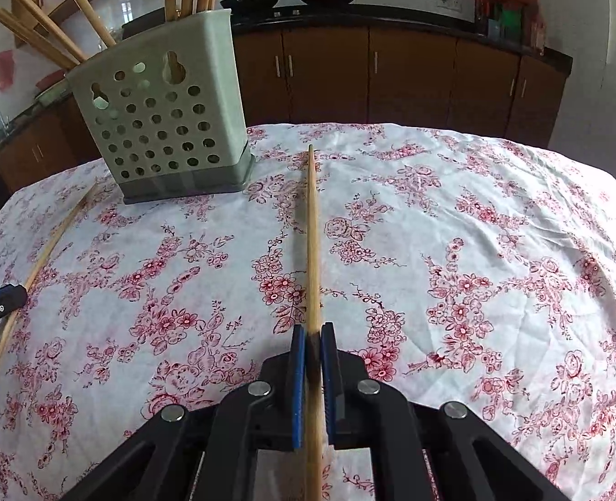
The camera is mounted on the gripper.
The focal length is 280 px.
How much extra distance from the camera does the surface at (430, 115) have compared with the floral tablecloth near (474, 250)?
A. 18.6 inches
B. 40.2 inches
B
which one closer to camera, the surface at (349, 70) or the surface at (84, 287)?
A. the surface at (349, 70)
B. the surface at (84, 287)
B
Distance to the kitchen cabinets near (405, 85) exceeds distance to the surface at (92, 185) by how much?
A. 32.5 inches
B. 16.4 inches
A
